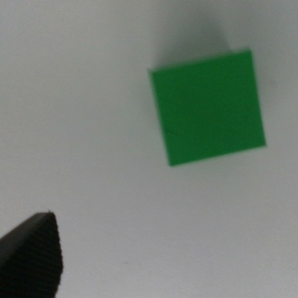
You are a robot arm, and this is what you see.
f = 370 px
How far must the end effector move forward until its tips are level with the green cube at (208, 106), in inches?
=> 2.7 inches.
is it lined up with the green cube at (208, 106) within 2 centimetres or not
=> No.
